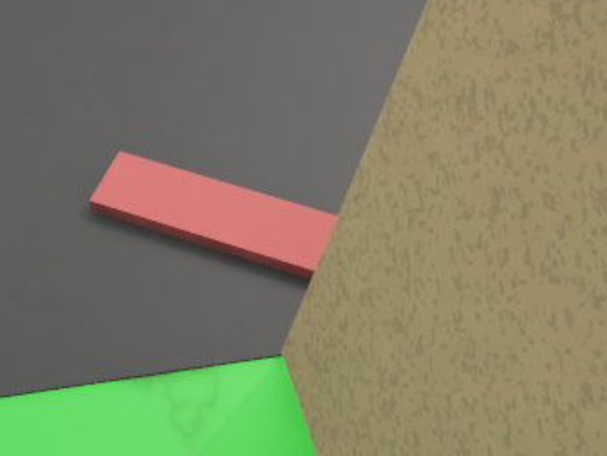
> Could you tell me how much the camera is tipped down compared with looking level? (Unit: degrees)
51 deg
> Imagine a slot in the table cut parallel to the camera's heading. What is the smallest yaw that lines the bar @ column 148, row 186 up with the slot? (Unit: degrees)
76 deg
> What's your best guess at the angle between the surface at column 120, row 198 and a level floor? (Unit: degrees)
1 deg
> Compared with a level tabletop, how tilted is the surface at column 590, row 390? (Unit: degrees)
78 deg
